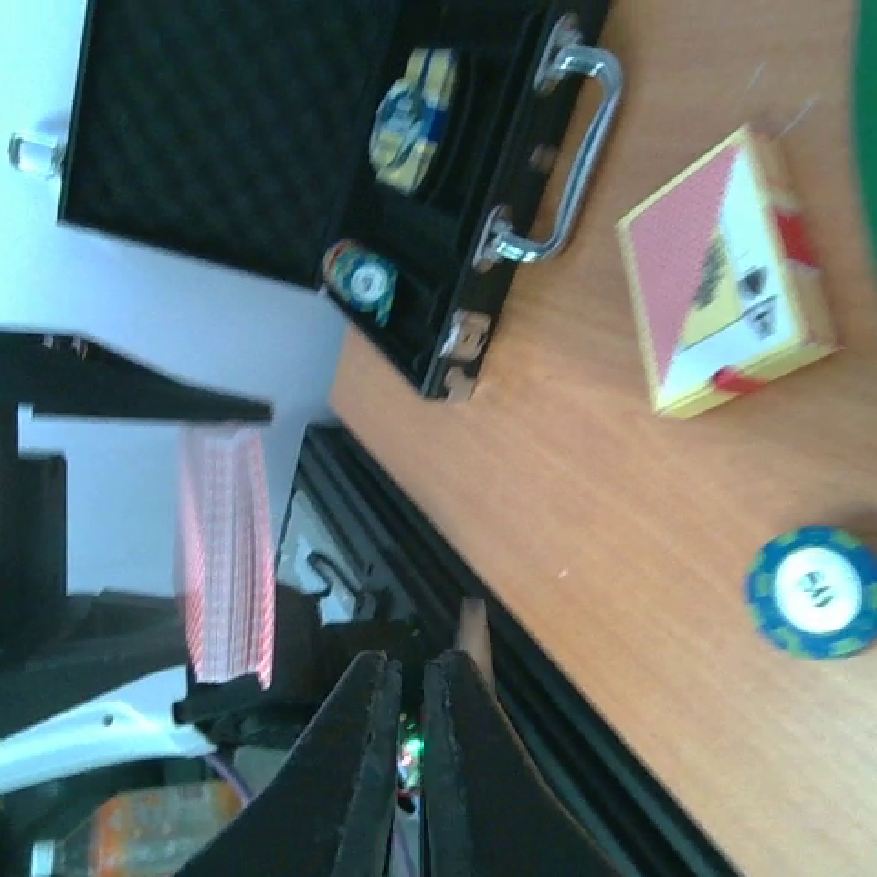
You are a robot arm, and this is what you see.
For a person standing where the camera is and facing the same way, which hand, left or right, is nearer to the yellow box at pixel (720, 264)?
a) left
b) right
b) right

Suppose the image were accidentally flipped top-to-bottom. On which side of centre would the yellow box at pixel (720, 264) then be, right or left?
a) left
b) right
b) right

